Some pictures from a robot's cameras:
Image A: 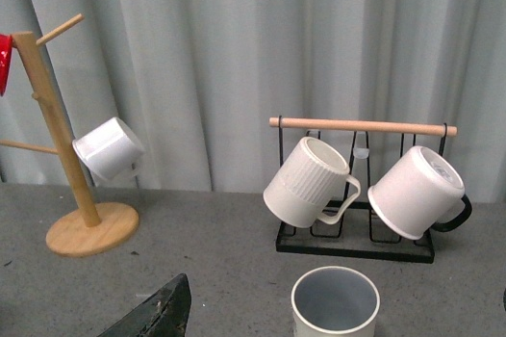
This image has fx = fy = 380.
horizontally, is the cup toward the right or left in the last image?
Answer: Right
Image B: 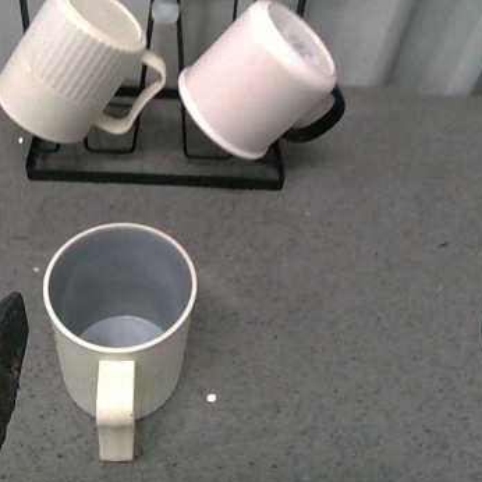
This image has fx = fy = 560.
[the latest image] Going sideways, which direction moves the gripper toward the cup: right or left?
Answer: Left
